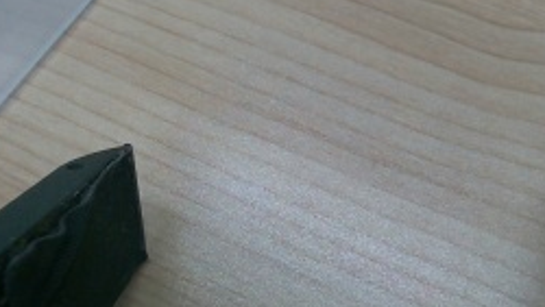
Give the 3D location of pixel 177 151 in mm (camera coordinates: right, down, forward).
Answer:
(-21, -1, 110)

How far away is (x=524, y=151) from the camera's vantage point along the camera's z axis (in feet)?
0.332

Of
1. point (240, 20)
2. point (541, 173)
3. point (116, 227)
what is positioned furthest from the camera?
point (240, 20)

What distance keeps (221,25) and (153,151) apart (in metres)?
0.038

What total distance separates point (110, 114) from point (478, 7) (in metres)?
0.097

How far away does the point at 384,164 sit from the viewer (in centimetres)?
10.3

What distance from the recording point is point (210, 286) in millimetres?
97

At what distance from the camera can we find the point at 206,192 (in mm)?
105

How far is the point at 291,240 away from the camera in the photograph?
3.89 inches

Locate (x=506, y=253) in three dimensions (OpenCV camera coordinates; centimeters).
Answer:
(4.8, 2.1, 9.3)

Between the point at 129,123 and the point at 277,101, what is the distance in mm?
35

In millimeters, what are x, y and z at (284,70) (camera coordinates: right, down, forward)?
(3, -20, 116)

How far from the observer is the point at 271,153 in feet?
0.352

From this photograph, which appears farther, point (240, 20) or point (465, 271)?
point (240, 20)

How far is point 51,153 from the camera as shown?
0.113 metres

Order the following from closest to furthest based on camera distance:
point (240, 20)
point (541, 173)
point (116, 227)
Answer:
point (116, 227), point (541, 173), point (240, 20)

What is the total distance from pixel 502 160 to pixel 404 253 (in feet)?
0.103

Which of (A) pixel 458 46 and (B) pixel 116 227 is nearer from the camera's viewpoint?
(B) pixel 116 227

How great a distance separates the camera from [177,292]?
0.097 m

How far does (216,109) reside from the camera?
0.113m

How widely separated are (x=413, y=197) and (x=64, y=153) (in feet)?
0.257

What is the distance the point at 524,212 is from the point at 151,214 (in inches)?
3.12
